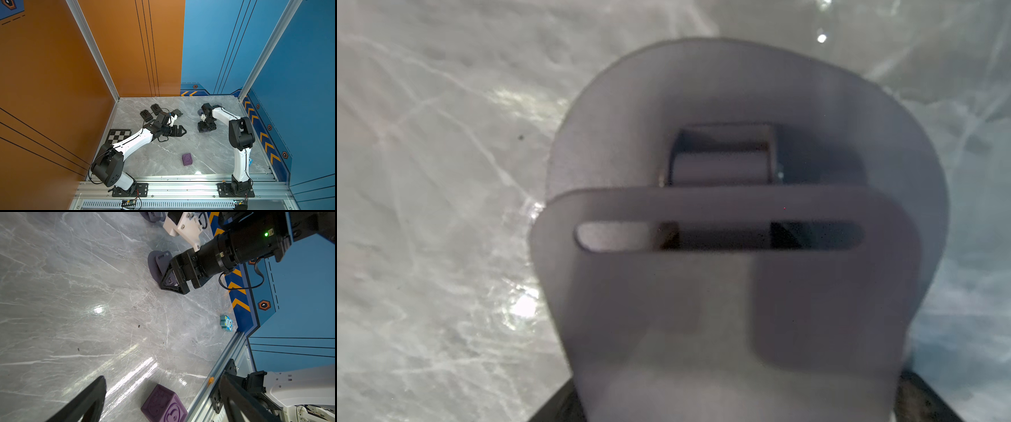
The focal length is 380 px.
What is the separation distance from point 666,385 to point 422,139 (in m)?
0.068

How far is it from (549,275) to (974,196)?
0.262 feet

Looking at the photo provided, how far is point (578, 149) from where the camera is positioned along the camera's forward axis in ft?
0.266

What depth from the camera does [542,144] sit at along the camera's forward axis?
8.3 cm

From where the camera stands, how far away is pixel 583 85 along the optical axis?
75mm

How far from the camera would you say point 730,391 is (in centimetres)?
7.4

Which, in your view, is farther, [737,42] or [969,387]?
[969,387]

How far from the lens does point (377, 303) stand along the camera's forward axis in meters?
0.116

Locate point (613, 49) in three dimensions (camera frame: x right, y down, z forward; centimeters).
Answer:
(-1.0, -2.7, 7.0)

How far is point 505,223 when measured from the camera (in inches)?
3.72

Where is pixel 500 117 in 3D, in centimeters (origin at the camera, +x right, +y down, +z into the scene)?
(-3.3, -1.8, 8.2)

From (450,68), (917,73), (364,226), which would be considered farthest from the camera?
(364,226)

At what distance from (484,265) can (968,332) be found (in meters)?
0.115

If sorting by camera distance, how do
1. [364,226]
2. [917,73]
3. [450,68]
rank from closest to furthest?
[917,73], [450,68], [364,226]

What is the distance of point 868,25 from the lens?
0.190 feet

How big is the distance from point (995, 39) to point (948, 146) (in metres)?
0.018

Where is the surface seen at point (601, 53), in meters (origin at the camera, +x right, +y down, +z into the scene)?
(-0.013, -0.027, 0.071)

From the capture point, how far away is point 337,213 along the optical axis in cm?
10.3

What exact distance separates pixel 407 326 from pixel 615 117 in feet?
0.273

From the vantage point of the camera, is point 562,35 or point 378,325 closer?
point 562,35

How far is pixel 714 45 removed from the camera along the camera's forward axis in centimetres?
6.5

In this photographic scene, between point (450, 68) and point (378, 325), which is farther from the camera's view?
point (378, 325)
